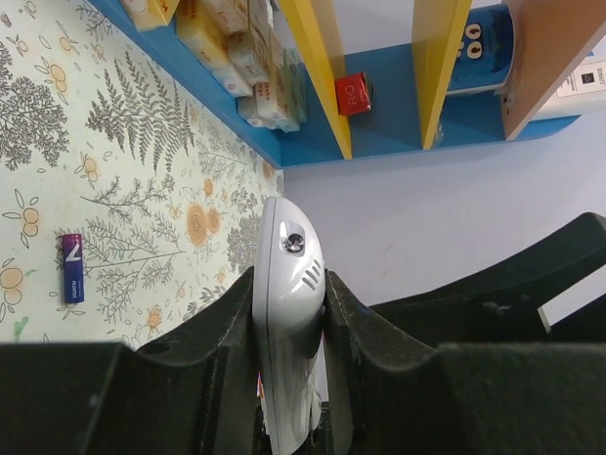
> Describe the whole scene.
A black and white gripper reaches in from the bottom of the view, over a pale surface printed with flowers and ferns. A small dark item lies on the surface to the left. At the top is a blue shelf unit with yellowish dividers holding several items, with a plain pale wall behind it.
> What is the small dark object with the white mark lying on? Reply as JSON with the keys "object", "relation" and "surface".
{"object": "small dark object with a white mark", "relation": "on", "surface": "floral-patterned cloth"}
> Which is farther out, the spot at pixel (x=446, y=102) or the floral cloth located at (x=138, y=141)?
the spot at pixel (x=446, y=102)
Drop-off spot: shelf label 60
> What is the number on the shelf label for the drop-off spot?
60
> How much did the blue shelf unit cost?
Can't tell from the photo.
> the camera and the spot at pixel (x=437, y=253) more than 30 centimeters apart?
yep
